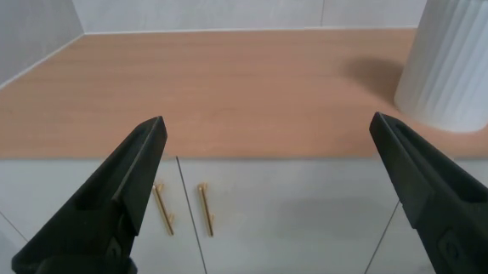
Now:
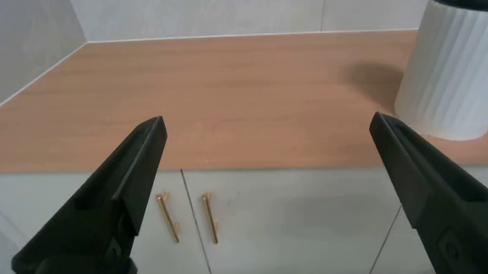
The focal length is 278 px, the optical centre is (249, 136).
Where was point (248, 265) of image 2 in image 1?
[244, 261]
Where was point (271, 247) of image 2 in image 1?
[267, 241]
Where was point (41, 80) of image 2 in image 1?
[36, 69]
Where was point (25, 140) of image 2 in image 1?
[18, 127]
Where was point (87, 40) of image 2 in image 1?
[84, 31]
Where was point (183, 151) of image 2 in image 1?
[179, 139]
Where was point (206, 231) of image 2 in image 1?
[201, 223]
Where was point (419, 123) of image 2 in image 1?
[419, 116]
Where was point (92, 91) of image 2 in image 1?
[88, 80]
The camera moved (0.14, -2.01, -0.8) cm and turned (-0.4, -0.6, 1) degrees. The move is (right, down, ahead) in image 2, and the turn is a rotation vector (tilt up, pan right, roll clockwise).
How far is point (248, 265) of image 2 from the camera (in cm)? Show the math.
Match in image 1: (244, 261)
Lens distortion: small
Without the rotation = (244, 261) rotated by (0.4, 0.6, -1) degrees = (249, 259)
Parallax in y = 259 - 265 = -6 px, too small to triangulate
Depth ≈ 70.1 cm
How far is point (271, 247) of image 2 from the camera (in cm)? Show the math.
Match in image 1: (267, 241)
Lens distortion: small
Without the rotation = (267, 241) rotated by (0.4, 0.6, -1) degrees = (272, 239)
Parallax in y = 239 - 247 = -8 px, too small to triangulate
Depth ≈ 63.0 cm
